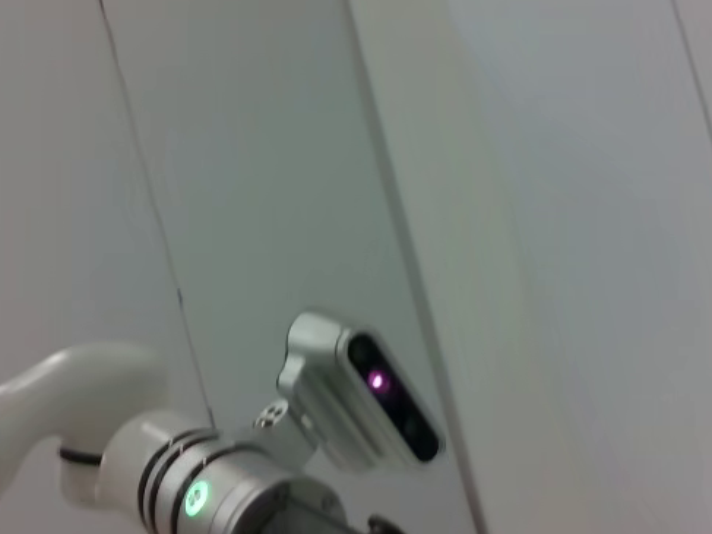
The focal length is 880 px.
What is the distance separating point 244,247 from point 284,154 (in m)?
0.16

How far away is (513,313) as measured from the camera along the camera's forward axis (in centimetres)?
102.0

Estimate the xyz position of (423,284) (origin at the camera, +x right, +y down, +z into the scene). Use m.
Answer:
(0.104, 0.027, 1.364)

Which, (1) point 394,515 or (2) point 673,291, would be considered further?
(1) point 394,515

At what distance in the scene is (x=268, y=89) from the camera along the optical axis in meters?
1.38

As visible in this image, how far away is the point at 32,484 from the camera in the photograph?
127.4 cm

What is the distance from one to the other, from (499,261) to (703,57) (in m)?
0.47

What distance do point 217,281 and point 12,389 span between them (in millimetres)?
911

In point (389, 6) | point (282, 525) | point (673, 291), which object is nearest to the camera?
point (282, 525)

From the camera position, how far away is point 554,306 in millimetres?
905

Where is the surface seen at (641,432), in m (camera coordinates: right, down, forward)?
(0.256, 0.149, 0.797)

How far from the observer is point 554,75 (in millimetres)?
781

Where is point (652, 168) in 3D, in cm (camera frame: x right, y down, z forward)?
(22.2, -7.3, 66.6)

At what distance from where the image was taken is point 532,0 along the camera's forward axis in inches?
30.95

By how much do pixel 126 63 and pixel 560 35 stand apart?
79.3 centimetres

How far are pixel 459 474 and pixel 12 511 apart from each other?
2.172ft

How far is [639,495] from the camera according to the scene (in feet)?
2.73

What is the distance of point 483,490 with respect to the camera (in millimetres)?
1333

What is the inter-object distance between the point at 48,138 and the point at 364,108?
0.48m

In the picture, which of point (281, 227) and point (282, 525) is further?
point (281, 227)

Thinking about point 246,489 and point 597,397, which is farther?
point 597,397

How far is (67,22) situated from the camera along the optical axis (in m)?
1.33

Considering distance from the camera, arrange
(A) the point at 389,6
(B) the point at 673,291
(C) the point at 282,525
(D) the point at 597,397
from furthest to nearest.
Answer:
(A) the point at 389,6 > (D) the point at 597,397 > (B) the point at 673,291 > (C) the point at 282,525
